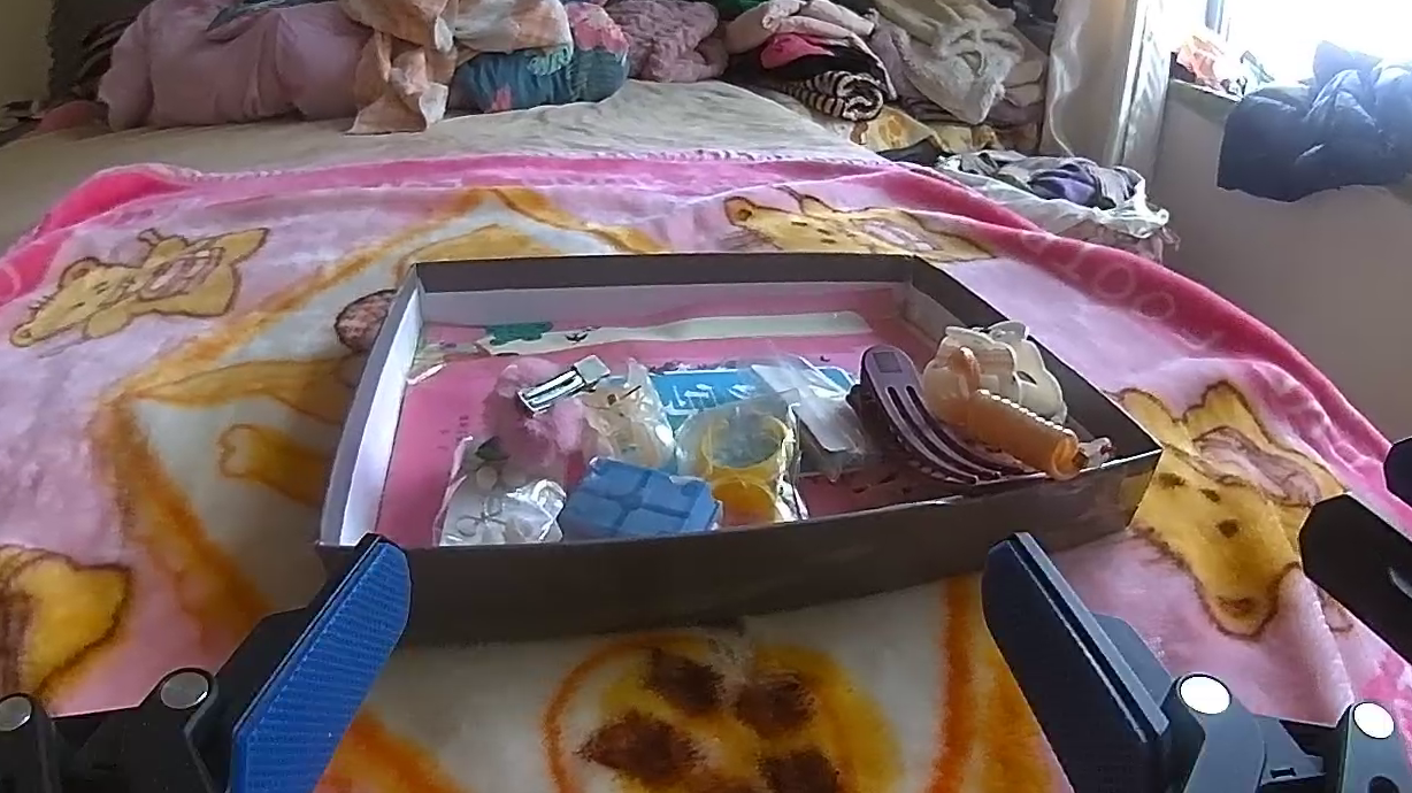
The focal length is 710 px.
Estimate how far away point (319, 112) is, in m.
1.06
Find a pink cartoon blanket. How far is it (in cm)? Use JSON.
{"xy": [119, 445], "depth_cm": 24.0}
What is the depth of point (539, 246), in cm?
49.5
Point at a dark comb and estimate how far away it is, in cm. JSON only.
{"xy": [912, 413], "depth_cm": 25.7}
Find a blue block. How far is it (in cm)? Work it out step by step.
Position in the image: (638, 502)
Edges: (565, 502), (710, 493)
Apparent size = √((710 - 565)² + (502 - 493)²) = 145 px
Physical size ≈ 4.5 cm
Distance = focal length × physical size / apparent size = 710 × 4.5 / 145 = 22.0 cm
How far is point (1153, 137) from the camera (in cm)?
155.8
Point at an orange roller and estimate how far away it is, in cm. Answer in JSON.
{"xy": [1027, 433], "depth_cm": 22.9}
